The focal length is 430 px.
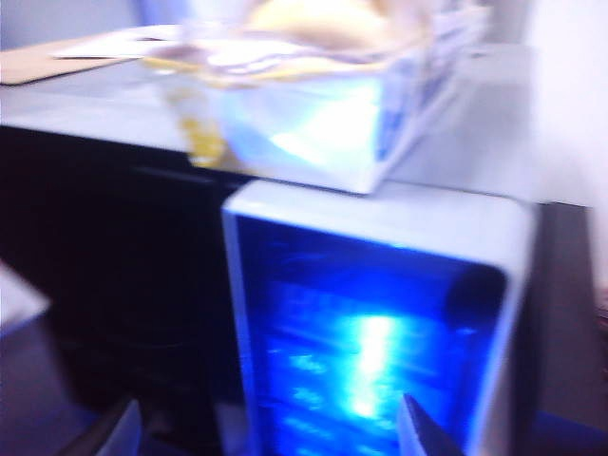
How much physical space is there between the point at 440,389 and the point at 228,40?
11.6cm

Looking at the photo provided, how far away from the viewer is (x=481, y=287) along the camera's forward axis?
0.103m

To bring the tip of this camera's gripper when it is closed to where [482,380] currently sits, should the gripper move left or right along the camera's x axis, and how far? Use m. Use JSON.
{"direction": "right", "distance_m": 0.055}

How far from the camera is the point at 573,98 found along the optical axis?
0.453m

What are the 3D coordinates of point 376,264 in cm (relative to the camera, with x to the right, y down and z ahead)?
(1.7, 1.0, 11.1)

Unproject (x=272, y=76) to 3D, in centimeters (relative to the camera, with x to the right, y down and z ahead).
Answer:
(-0.9, -3.7, 10.7)

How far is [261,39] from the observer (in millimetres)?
118

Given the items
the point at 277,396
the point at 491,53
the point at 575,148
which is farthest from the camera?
the point at 575,148

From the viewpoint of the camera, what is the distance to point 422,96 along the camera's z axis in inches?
5.84

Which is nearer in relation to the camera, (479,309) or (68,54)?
(479,309)

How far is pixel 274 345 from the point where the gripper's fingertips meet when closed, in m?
0.049

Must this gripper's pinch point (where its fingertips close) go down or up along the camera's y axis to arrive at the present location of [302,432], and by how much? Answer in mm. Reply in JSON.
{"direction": "down", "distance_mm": 40}

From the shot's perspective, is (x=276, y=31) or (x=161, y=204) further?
(x=161, y=204)

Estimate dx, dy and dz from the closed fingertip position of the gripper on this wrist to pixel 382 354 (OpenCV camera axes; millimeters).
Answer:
(30, 0, 30)

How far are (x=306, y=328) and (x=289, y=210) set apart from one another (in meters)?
0.039

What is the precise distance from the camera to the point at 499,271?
99mm

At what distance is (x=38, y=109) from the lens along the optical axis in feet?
0.701

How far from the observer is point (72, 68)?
29.8 cm

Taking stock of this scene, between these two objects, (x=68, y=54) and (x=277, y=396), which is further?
(x=68, y=54)

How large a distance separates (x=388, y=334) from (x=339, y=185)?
4.4 cm

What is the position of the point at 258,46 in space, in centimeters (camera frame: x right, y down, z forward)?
(-1.4, -4.8, 11.6)

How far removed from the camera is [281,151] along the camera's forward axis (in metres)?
0.119

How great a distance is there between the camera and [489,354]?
11.2 cm

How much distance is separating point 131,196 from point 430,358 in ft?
0.453

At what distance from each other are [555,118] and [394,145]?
0.425 metres

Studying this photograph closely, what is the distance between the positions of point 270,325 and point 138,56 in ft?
0.931

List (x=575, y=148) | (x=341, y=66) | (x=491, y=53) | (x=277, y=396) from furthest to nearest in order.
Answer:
(x=575, y=148) > (x=491, y=53) > (x=277, y=396) > (x=341, y=66)
